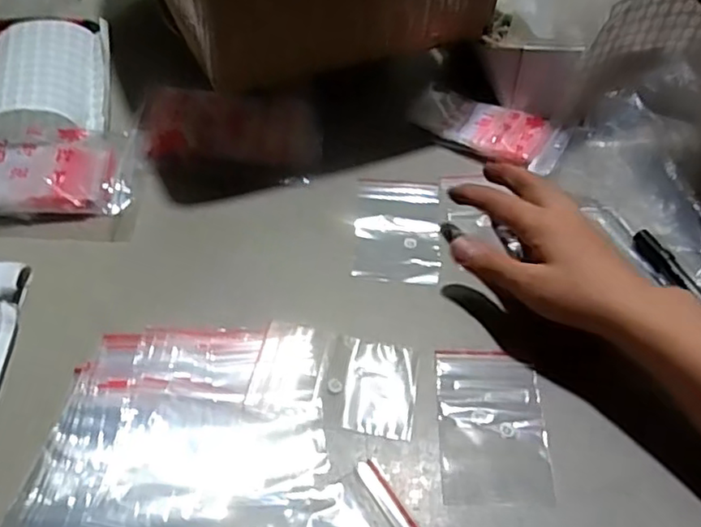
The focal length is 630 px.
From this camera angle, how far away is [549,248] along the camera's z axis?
403 mm

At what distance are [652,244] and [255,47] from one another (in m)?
0.330

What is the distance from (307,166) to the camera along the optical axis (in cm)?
54.5

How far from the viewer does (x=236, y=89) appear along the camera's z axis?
0.481 m

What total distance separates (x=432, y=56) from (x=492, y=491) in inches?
17.43

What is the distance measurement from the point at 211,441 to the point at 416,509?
13.2 centimetres

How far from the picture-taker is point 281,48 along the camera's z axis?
0.464 meters

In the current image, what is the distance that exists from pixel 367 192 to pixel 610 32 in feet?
0.767

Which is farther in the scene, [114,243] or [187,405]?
[114,243]

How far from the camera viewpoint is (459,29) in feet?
1.714

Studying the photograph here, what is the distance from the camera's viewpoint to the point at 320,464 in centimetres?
37.9

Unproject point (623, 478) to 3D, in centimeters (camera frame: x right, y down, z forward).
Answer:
(16.8, 13.3, 37.2)

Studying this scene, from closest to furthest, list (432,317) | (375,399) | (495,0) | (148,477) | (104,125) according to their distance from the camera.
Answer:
1. (148,477)
2. (375,399)
3. (432,317)
4. (495,0)
5. (104,125)

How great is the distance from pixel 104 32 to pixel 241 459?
44.1 centimetres

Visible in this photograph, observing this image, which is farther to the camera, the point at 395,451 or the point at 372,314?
the point at 372,314

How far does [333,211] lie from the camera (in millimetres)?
513

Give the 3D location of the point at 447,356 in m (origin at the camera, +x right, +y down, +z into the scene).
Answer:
(0.067, 0.064, 0.428)

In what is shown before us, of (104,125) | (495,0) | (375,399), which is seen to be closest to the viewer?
(375,399)

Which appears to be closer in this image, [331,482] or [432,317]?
[331,482]

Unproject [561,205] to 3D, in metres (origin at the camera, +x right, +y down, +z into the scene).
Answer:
(0.149, -0.041, 0.439)

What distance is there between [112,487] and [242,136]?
1.015 ft

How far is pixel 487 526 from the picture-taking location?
35.4 cm

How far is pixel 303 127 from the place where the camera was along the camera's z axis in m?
0.566
